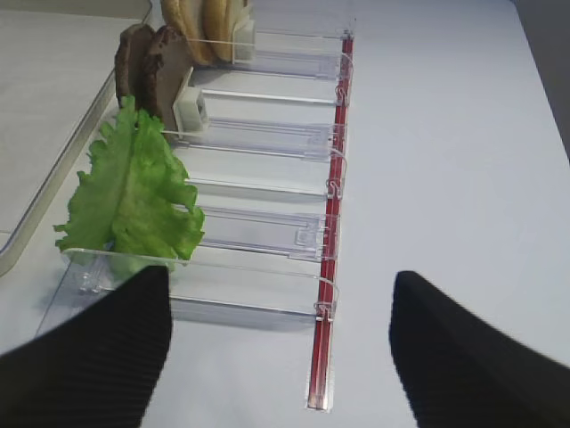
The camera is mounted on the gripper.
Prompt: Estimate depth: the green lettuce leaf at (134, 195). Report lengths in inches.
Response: 11.2 inches

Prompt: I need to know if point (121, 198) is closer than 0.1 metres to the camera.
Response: No

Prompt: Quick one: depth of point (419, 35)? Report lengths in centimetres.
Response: 50.8 centimetres

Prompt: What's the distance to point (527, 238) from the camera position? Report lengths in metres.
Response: 0.340 metres

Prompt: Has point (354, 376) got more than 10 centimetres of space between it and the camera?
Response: Yes

